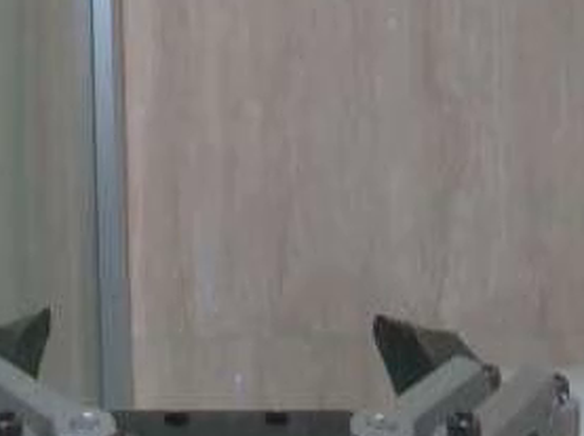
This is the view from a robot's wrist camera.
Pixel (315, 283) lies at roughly 840 millimetres from the camera.
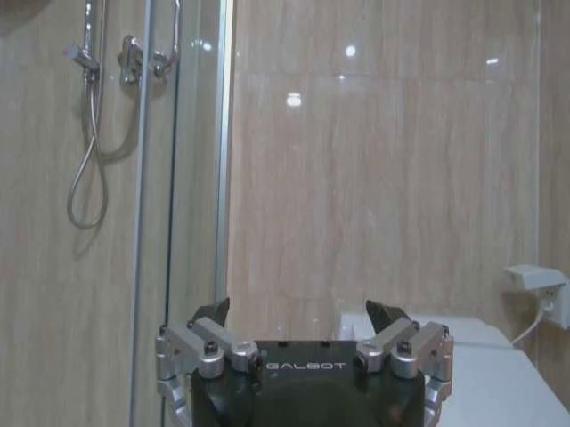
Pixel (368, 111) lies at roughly 1008 millimetres from the camera.
